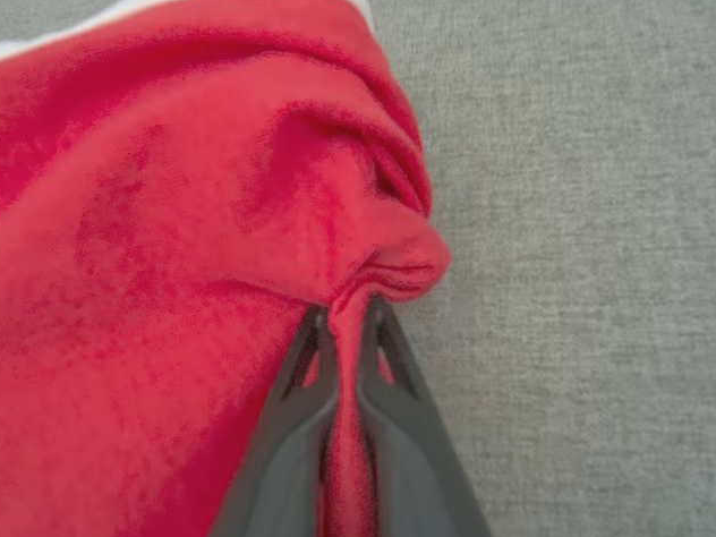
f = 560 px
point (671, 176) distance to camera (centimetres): 13.3
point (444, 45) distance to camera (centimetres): 16.0
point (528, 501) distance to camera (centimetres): 11.1
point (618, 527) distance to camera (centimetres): 10.8
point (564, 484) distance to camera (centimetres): 11.2
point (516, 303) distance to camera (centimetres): 12.7
